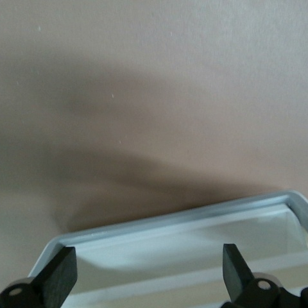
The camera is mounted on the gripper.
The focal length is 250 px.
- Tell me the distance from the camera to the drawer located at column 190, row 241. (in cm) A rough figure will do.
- 25 cm
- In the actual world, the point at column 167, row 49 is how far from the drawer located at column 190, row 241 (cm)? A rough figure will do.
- 18 cm
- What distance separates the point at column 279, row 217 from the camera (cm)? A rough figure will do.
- 24 cm
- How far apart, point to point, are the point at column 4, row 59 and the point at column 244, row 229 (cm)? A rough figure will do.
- 27 cm
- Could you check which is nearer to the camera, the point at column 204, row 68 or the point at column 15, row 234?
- The point at column 204, row 68
